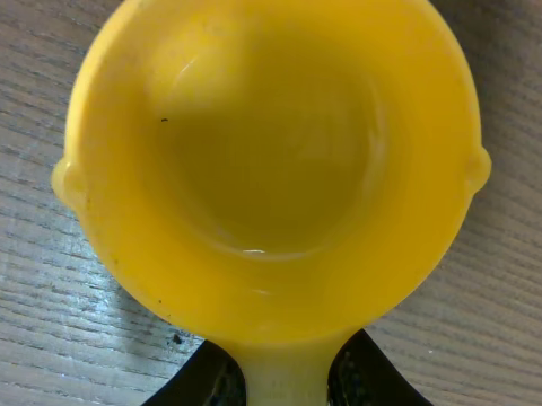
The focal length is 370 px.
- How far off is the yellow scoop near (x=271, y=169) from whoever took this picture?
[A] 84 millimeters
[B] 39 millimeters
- [A] 84 millimeters
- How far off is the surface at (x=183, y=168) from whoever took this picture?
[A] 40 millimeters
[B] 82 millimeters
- [B] 82 millimeters
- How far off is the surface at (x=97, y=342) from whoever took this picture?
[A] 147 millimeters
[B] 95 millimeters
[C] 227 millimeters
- [B] 95 millimeters
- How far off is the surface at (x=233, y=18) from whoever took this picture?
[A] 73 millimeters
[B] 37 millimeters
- [A] 73 millimeters
